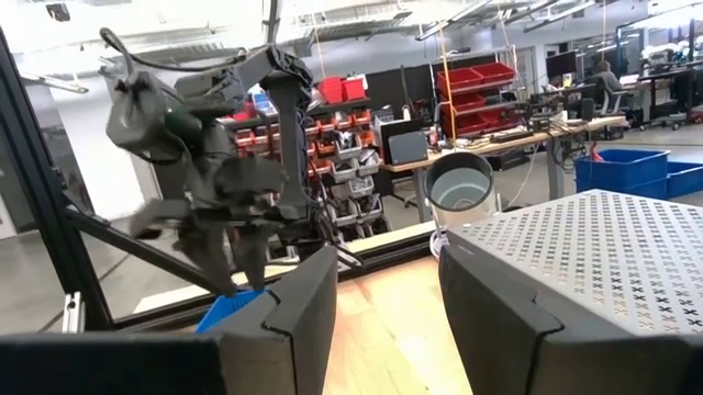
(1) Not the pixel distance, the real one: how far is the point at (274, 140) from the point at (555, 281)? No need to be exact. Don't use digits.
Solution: Two hundred twelve centimetres
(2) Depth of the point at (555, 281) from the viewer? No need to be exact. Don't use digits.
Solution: Twenty-seven centimetres
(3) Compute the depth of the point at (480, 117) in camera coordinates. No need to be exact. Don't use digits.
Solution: Three hundred sixty-nine centimetres
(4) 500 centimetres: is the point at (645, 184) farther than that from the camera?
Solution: No
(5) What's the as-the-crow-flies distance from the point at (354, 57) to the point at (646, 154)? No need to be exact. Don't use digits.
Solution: Three hundred forty-five centimetres
